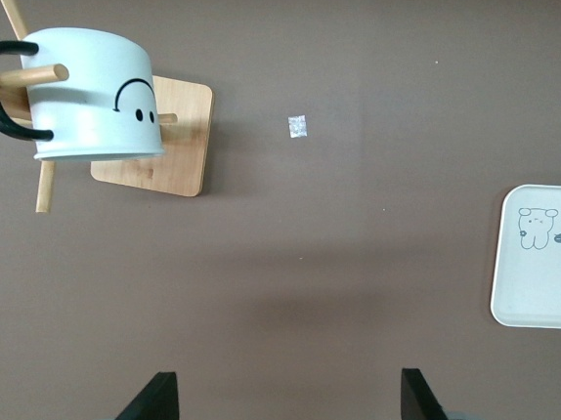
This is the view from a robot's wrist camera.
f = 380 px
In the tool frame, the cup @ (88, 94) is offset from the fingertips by 0.152 m left, 0.154 m up and 0.117 m forward.
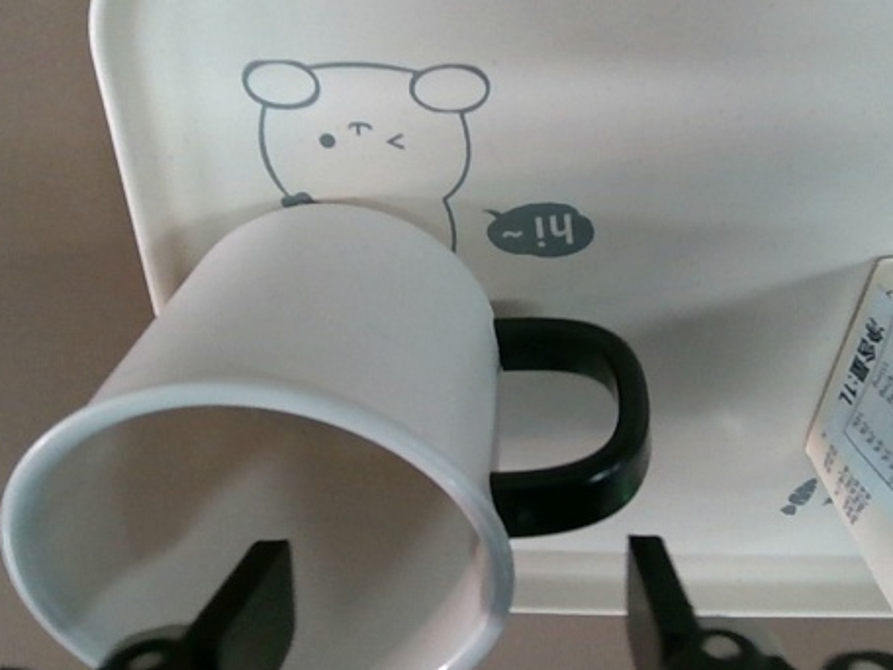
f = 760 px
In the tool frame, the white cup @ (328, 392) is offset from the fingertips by 0.020 m left, 0.047 m up and 0.032 m back.
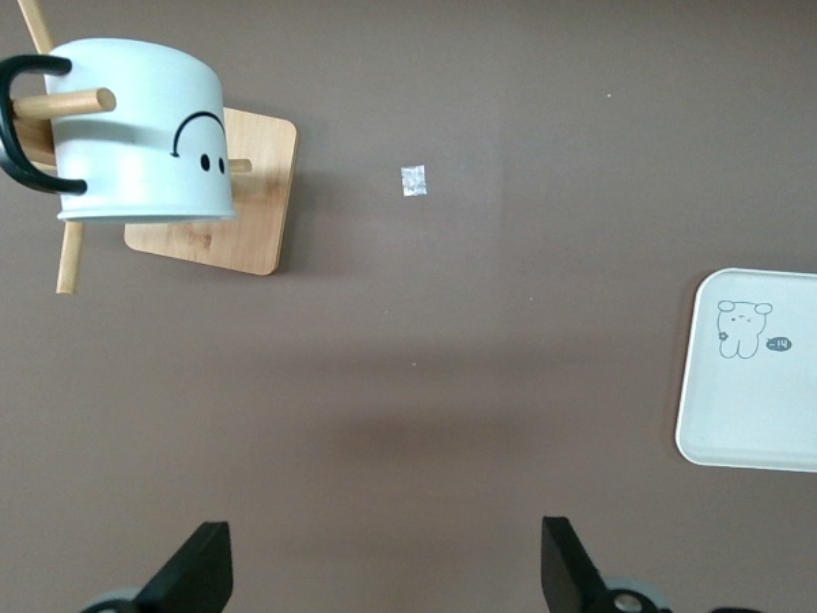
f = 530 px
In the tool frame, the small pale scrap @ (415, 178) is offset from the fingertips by 0.002 m right, 0.187 m up and 0.401 m forward.
